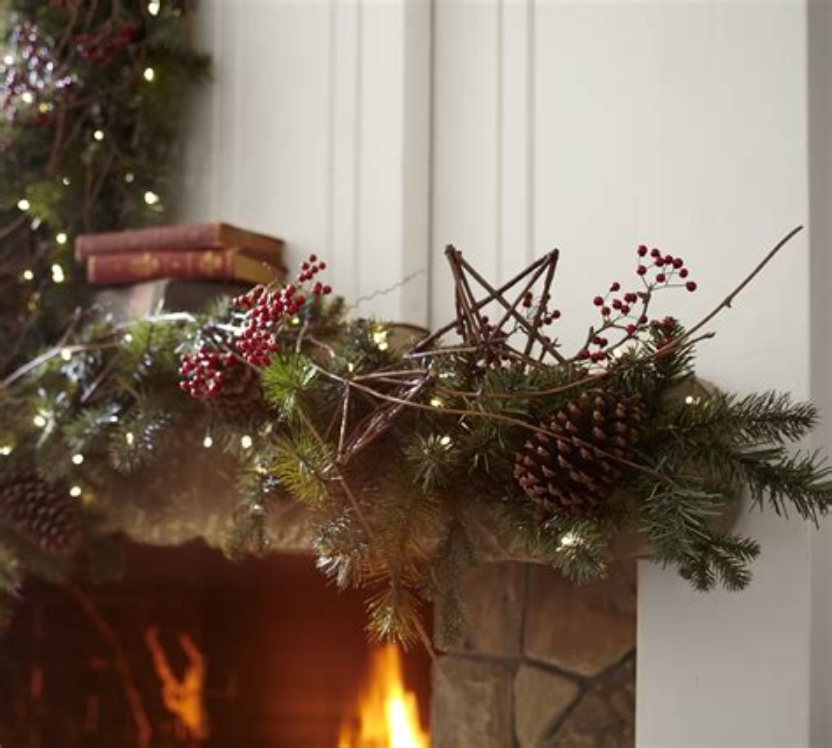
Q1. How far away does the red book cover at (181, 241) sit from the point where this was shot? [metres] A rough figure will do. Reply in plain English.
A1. The distance between the lens and the red book cover at (181, 241) is 1.9 m.

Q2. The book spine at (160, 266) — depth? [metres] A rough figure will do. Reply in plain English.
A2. The picture puts the book spine at (160, 266) at a depth of 1.9 m.

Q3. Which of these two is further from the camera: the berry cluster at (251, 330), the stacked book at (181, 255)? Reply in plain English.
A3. Of the berry cluster at (251, 330) and the stacked book at (181, 255), the one sitting further away is the stacked book.

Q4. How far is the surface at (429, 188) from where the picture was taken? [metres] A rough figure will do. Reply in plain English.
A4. The scene depth at the surface at (429, 188) is 1.9 m.

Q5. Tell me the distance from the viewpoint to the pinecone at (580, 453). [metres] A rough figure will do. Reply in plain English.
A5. The picture puts the pinecone at (580, 453) at a depth of 1.5 m.

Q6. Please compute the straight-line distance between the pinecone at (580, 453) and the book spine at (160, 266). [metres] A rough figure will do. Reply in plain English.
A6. The direct distance between the pinecone at (580, 453) and the book spine at (160, 266) works out to 0.6 m.

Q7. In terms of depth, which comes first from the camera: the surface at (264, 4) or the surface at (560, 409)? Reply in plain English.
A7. Depth-wise, of the surface at (264, 4) and the surface at (560, 409), the nearer is the surface at (560, 409).

